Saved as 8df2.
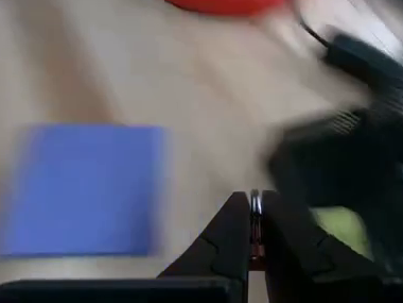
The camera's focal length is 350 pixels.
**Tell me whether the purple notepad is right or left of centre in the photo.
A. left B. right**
A.

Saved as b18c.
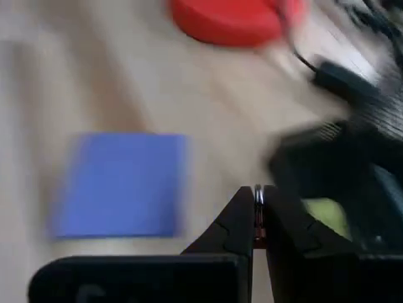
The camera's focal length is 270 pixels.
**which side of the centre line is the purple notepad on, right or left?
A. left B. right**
A.

